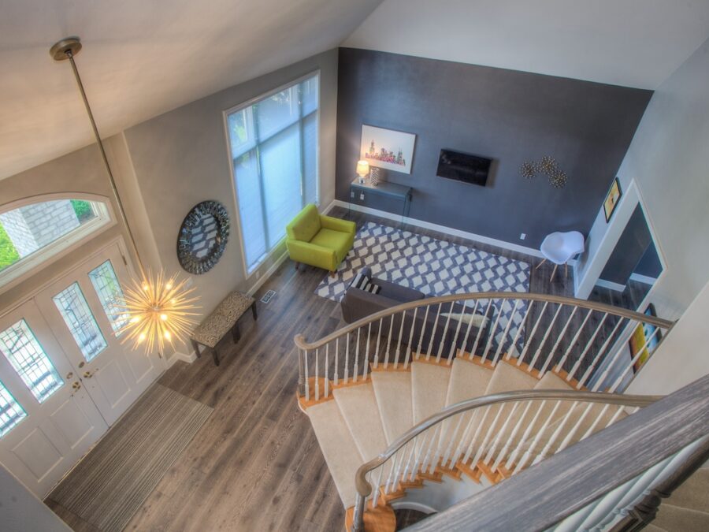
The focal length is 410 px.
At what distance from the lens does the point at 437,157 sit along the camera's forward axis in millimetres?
7443

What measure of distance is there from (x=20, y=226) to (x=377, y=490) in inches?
139

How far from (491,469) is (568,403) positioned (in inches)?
36.5

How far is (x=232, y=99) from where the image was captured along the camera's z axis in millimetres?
4874

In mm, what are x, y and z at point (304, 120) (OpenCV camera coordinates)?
(-820, -2389, 6787)

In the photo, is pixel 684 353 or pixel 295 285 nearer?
pixel 684 353

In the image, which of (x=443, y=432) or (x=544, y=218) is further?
(x=544, y=218)

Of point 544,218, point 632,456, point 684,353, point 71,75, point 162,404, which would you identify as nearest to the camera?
point 632,456

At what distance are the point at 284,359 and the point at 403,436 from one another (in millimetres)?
3007

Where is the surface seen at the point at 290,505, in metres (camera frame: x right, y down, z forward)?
(-0.62, 2.30, 3.98)

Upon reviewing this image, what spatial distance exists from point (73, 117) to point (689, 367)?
4491 mm

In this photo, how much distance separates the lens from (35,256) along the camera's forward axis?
3440 mm

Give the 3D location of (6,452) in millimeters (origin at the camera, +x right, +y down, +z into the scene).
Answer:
(-2965, 1584, 3504)

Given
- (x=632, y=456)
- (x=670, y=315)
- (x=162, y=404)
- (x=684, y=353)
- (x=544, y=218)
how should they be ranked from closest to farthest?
(x=632, y=456)
(x=684, y=353)
(x=670, y=315)
(x=162, y=404)
(x=544, y=218)

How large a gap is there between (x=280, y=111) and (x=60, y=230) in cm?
344

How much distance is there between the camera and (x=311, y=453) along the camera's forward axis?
4.39 meters

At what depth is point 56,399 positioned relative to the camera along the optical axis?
12.7 ft

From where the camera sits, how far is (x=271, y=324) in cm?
594

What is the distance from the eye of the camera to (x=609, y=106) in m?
6.03

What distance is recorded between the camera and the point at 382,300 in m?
5.23

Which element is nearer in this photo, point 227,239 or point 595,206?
point 227,239

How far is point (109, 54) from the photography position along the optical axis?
7.38 ft

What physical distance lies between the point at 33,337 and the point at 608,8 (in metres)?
7.17
